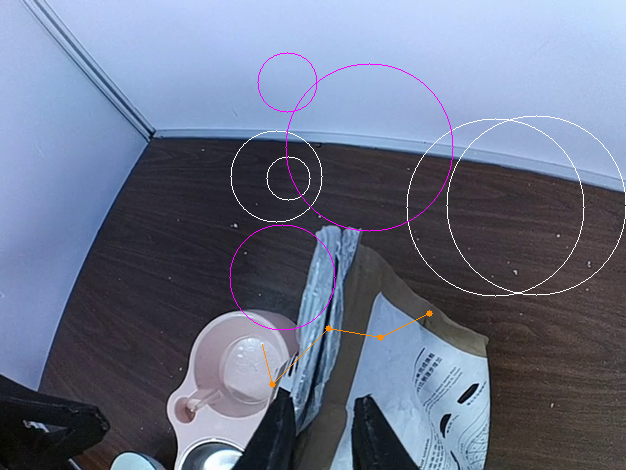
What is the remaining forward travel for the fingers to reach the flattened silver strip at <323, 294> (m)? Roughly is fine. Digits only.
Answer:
0.03
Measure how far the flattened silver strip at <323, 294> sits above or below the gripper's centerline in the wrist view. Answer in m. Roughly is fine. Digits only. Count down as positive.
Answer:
-0.02
